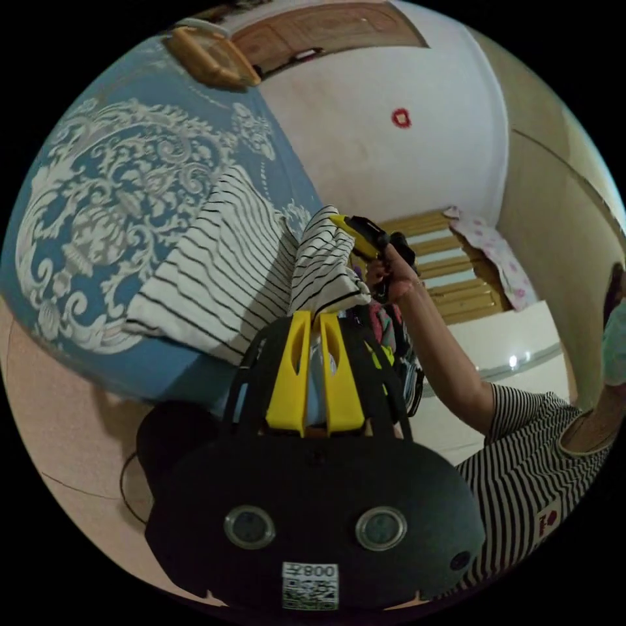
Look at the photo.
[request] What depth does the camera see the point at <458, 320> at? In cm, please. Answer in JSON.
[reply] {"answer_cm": 187.1}
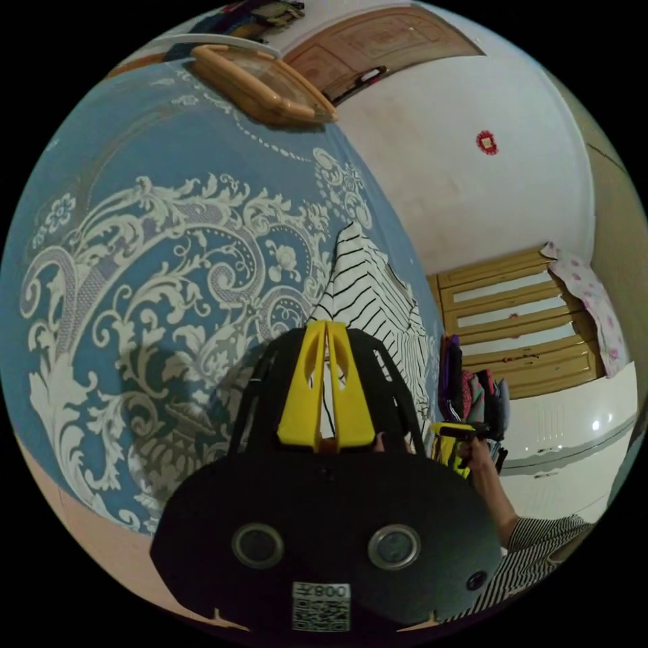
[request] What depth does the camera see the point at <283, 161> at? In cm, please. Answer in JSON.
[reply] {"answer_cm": 31.0}
